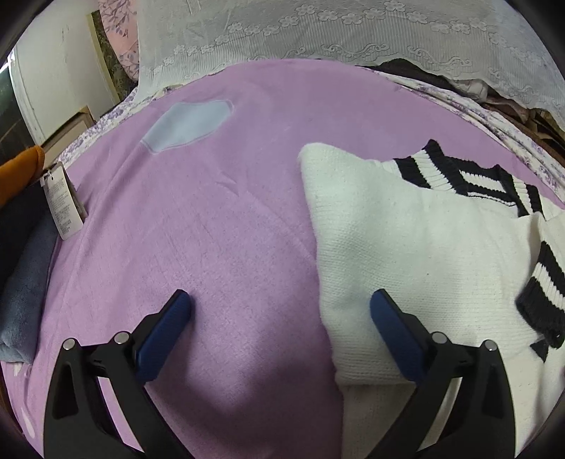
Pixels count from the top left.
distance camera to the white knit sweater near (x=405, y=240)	0.114 meters
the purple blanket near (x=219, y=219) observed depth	0.144 meters
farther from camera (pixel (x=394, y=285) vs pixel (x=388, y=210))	Pixel (x=388, y=210)
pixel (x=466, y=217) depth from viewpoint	0.118 meters
